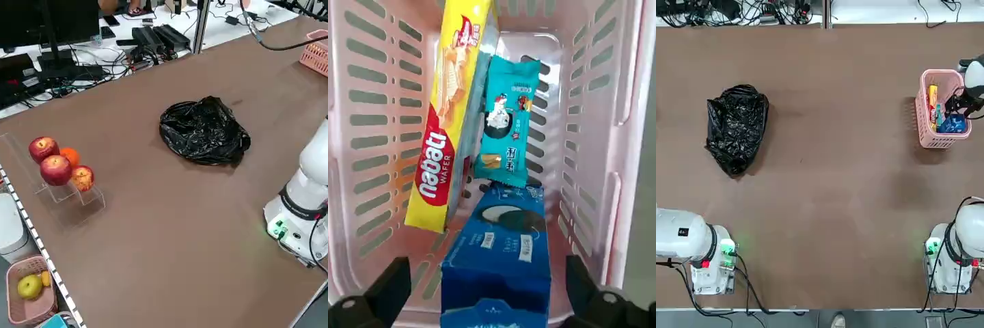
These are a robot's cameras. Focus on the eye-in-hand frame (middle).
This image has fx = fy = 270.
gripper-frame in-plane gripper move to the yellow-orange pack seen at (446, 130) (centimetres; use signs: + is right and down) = (-3.7, -7.6)
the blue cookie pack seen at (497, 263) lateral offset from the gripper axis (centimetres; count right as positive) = +0.5
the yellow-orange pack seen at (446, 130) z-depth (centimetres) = 20.6
